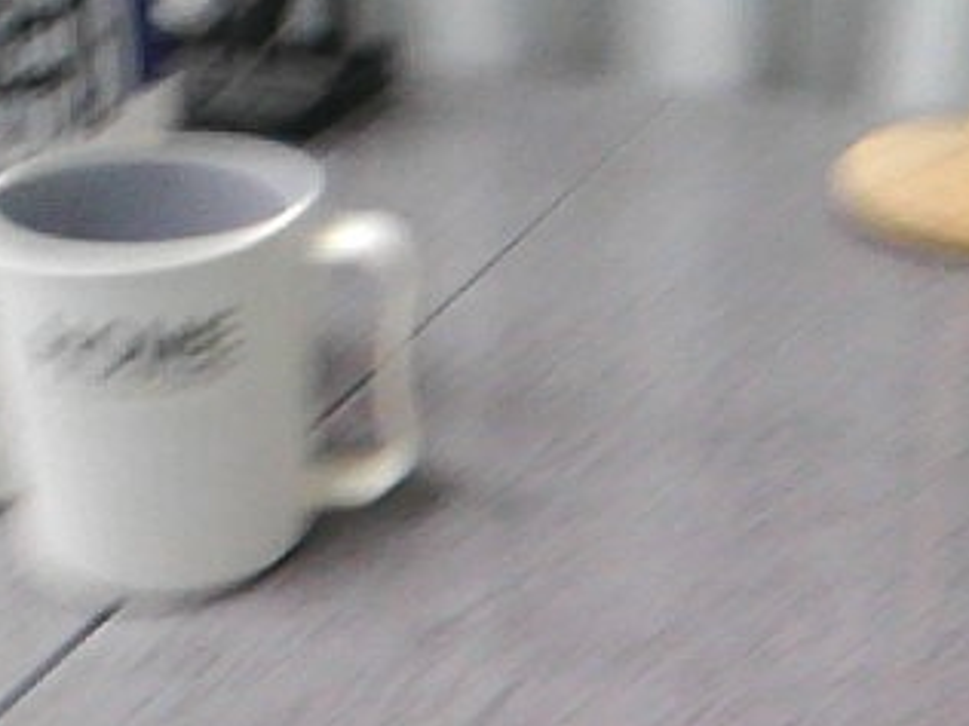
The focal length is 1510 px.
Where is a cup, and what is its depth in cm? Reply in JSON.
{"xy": [154, 277], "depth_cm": 34.7}
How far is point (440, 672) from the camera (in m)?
0.372
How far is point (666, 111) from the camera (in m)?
0.760
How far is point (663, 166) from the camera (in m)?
0.695
